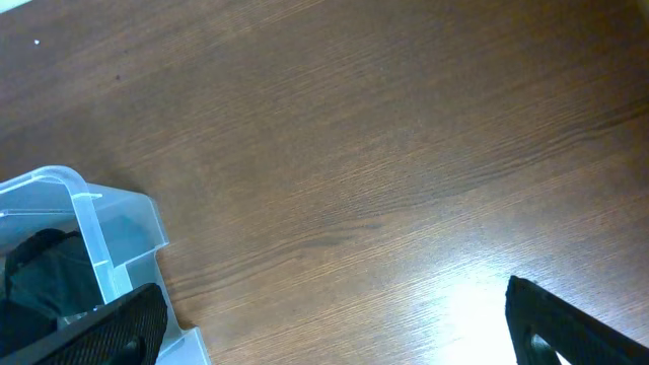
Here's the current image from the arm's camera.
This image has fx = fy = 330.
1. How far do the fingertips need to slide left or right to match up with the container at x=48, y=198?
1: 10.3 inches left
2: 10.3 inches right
1
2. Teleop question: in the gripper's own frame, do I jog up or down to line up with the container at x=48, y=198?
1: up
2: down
2
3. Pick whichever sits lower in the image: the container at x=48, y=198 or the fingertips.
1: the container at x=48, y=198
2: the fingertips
2
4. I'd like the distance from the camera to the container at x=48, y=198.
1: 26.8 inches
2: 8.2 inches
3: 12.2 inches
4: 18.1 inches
3
